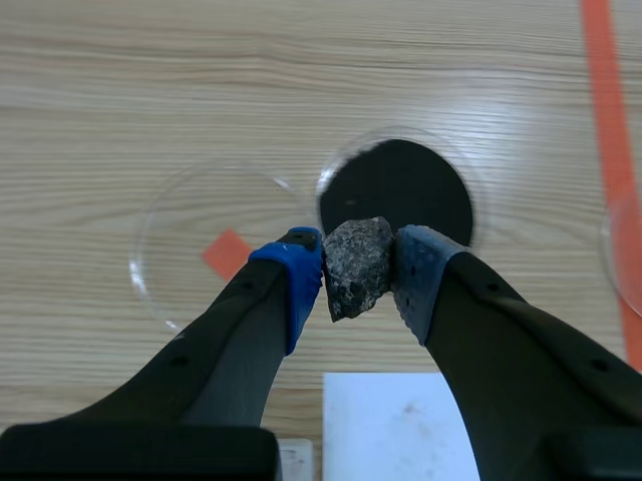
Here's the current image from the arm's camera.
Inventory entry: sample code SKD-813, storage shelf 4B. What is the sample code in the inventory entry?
The sample code is SKD-813.
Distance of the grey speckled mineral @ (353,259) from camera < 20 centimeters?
yes
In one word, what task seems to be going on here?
Sorting
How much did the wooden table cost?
The photo can't show what the table cost, so I can't tell.
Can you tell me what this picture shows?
A gripper with blue-tipped fingers holds a dark grey, rough stone-like piece above a wooden surface with clear round dishes, one of which has a black circle in it.
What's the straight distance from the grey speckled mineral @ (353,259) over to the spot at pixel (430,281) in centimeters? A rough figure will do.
3 centimeters
